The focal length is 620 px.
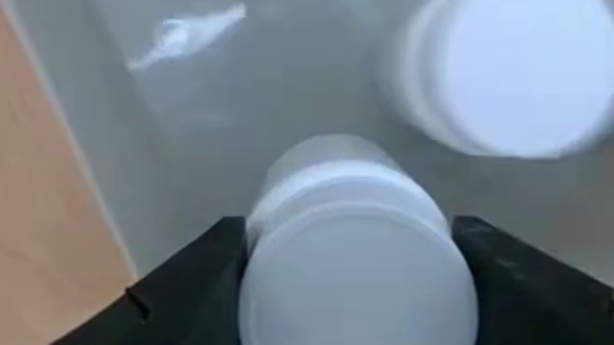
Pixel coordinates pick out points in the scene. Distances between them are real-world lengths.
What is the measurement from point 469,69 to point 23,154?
13.7 centimetres

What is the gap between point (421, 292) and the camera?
0.291ft

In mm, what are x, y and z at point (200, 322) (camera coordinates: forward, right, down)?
(70, -12, 17)

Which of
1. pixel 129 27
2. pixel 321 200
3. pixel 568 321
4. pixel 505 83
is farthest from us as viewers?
pixel 129 27

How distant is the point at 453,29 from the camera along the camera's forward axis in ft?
0.362

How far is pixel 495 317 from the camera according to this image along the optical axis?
0.284ft

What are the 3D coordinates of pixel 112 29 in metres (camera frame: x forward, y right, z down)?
(0.177, -0.057, -0.042)

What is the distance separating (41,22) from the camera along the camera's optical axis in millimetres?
166

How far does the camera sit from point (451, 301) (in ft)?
0.292

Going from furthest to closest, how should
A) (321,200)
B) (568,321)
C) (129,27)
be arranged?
1. (129,27)
2. (321,200)
3. (568,321)

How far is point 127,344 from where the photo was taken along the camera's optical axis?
0.063 m

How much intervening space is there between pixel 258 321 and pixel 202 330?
1.7 centimetres

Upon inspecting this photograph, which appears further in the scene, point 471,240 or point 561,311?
point 471,240

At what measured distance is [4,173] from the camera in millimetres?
185

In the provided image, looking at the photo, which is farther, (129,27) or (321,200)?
(129,27)

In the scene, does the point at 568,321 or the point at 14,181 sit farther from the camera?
the point at 14,181

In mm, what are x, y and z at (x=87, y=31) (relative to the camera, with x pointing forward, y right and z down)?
(173, -63, -40)

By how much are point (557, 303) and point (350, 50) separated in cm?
11.9

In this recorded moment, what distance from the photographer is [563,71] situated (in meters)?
0.111

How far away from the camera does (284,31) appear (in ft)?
0.587

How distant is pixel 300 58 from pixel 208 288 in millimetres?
115

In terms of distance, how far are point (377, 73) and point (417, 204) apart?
9.4cm
